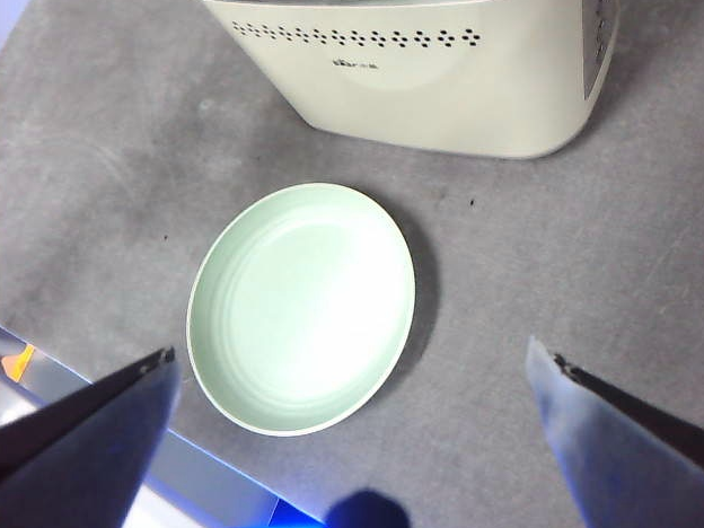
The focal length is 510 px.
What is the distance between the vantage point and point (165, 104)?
571mm

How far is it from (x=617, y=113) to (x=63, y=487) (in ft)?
1.283

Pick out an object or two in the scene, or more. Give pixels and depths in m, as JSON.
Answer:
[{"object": "plate", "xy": [302, 307], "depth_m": 0.412}]

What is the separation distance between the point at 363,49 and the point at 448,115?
74mm

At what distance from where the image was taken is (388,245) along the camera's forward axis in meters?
0.385

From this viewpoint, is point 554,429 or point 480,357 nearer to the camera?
point 554,429

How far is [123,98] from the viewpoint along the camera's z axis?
1.981 feet

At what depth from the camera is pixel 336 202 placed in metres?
0.413

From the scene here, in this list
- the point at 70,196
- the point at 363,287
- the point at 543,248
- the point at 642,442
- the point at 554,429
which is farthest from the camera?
the point at 70,196

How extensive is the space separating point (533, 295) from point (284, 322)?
193mm

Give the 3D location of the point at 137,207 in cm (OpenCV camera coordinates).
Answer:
(-22.4, -6.0, 53.6)

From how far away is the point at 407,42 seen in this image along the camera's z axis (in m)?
0.276

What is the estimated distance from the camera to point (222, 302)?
1.438ft

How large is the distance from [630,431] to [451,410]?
10.30 inches

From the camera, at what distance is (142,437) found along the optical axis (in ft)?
0.360

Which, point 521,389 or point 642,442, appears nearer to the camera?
point 642,442

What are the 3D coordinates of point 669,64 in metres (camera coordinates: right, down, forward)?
(0.224, -0.141, 0.356)

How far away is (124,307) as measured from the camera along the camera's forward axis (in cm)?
49.9
